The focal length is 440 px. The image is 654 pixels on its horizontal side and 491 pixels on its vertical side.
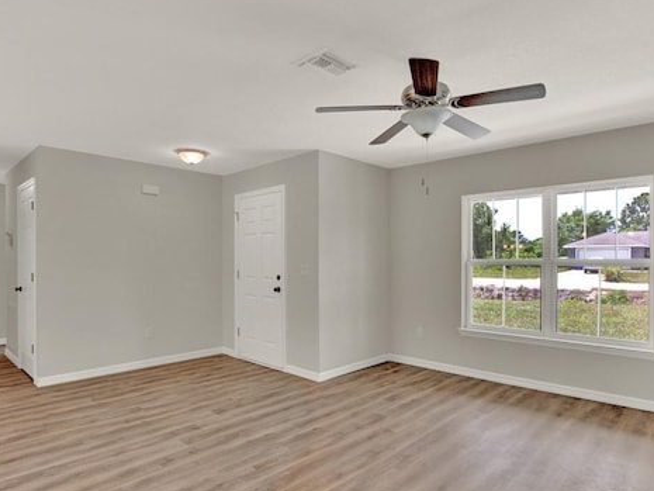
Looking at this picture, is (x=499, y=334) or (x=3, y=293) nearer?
(x=499, y=334)

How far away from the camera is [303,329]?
4.76 m

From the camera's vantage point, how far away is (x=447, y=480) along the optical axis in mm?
2487

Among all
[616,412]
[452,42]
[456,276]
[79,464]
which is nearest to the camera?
[452,42]

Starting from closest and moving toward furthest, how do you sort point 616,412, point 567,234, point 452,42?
point 452,42 < point 616,412 < point 567,234

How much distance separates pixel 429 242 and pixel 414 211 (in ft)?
1.45

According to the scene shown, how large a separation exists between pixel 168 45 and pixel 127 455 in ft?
8.34

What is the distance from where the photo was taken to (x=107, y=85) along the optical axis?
2964 millimetres

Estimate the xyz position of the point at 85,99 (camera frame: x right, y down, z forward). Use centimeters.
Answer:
(-172, -104, 323)

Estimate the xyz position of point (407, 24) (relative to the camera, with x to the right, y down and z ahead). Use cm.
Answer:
(40, -108, 216)

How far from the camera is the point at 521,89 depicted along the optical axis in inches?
83.6

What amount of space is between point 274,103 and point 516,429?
10.00 ft

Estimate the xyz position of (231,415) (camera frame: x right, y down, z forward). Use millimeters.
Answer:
(-784, 1407, 3590)

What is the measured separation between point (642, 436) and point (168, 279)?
500 cm

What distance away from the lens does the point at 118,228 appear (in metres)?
5.09

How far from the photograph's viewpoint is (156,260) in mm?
5391

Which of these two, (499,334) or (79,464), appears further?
(499,334)

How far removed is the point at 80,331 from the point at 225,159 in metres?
2.42

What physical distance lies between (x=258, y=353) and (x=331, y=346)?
1.11 metres

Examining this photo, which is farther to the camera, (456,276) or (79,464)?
(456,276)

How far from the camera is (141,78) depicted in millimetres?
2842

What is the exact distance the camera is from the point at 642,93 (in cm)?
299

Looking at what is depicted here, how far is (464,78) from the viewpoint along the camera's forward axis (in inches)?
109
